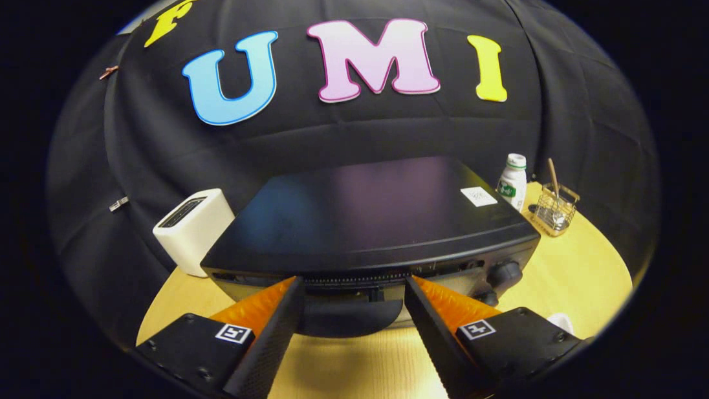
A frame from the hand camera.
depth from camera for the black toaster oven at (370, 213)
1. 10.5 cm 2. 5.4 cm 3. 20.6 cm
3.
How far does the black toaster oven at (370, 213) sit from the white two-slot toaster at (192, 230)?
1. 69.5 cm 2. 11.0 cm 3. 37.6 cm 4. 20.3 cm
3.
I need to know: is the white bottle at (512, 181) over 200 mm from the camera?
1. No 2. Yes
2.
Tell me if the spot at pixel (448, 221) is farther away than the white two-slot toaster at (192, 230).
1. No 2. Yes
1.
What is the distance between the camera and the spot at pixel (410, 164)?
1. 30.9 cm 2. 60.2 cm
1.
